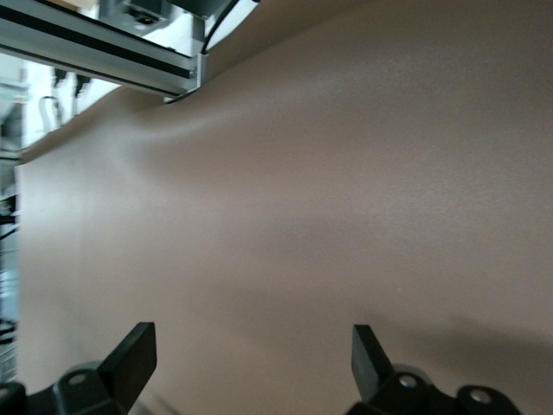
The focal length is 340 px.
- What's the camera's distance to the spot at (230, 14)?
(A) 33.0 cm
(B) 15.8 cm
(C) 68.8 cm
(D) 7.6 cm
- A
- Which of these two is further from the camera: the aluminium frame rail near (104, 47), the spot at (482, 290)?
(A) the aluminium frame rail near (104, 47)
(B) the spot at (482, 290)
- A
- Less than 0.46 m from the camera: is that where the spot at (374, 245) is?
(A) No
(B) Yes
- B
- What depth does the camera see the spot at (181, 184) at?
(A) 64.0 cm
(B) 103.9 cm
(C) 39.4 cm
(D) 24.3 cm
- C
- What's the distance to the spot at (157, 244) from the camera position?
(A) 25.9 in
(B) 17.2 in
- B
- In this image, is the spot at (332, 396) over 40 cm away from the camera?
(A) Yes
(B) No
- B
